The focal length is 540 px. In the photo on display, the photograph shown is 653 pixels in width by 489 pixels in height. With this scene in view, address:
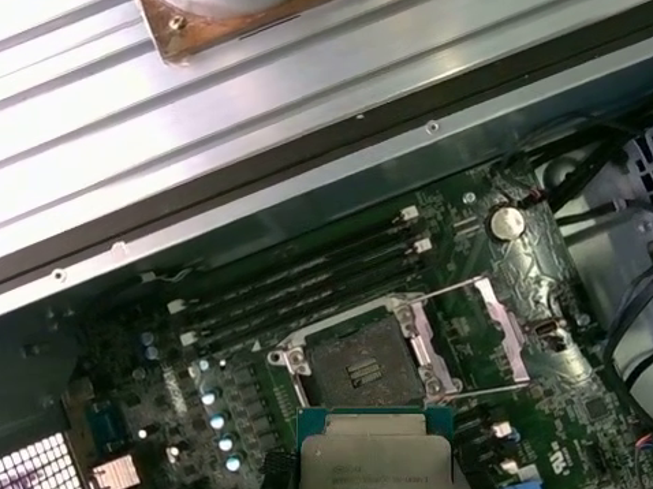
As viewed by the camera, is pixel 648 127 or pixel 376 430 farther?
pixel 648 127

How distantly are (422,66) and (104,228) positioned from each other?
0.818 ft

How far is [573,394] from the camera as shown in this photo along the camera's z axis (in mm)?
317

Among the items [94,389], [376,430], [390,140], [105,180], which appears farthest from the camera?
[105,180]

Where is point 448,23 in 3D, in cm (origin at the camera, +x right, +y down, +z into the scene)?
(8.2, -14.7, 36.2)

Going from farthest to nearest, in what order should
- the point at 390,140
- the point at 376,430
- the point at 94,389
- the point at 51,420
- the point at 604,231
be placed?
the point at 604,231
the point at 94,389
the point at 51,420
the point at 390,140
the point at 376,430

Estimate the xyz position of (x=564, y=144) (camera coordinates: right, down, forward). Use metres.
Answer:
(0.154, -0.065, 0.347)

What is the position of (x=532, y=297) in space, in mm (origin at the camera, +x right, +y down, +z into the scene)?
(125, 32, 324)

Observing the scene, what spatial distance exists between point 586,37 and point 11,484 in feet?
0.977

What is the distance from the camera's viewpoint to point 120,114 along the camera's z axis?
0.368 metres

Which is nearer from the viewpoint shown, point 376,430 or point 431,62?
point 376,430

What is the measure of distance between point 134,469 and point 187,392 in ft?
0.167

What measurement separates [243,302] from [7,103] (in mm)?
214

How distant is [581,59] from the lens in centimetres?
18.4

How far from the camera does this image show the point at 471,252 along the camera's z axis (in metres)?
0.328

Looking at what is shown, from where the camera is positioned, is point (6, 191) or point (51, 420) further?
point (6, 191)

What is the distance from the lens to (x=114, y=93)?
1.214ft

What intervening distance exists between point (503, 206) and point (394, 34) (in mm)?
138

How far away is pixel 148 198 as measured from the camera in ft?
0.612

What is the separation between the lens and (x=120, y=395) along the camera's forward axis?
329mm

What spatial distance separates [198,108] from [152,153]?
4.3 centimetres

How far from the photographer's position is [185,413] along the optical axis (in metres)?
0.326

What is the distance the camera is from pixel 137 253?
0.610ft
